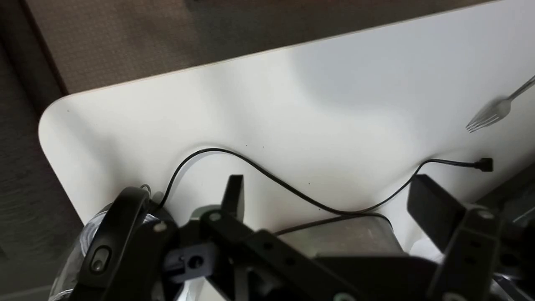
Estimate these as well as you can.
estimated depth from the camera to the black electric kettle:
359 mm
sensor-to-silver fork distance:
527 mm
